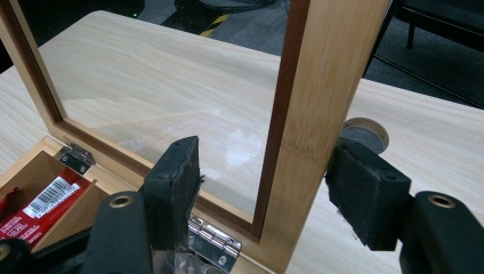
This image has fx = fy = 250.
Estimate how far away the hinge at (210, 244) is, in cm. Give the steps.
Physical span ≈ 1.8 cm
Edge pixels: (203, 257), (219, 230)
Span in pixels = sqrt((219 - 203)^2 + (257 - 230)^2) = 31 px
Depth = focal length * physical span / span in pixels = 250 * 1.8 / 31 = 14.5 cm
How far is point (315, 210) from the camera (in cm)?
22.9
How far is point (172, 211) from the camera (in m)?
0.070
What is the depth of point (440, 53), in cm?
118.7
